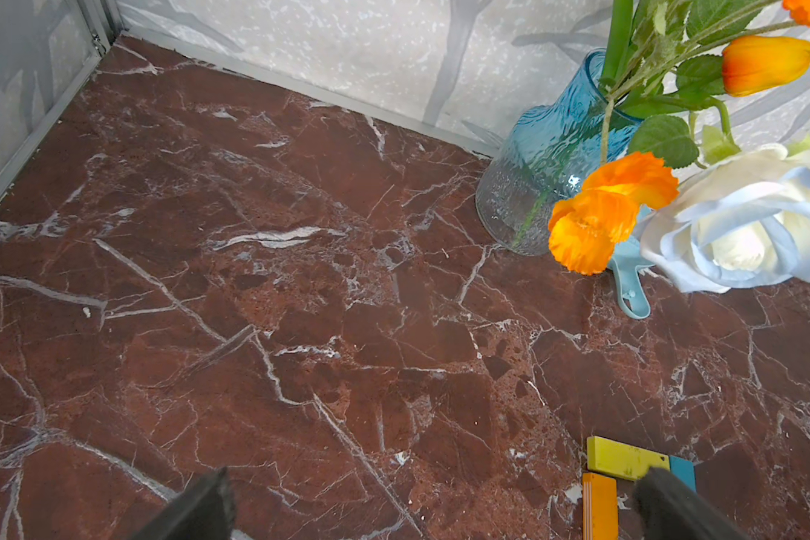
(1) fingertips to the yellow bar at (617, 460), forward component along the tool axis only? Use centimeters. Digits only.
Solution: 21.3
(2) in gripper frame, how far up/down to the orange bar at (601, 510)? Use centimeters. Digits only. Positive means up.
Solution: -27.5
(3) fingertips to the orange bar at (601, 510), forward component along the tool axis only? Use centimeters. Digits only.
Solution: 17.5
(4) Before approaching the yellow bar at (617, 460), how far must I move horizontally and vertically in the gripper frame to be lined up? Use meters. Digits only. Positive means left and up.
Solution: -0.180, -0.259
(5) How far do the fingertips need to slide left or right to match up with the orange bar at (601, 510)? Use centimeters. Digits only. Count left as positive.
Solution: -15.4
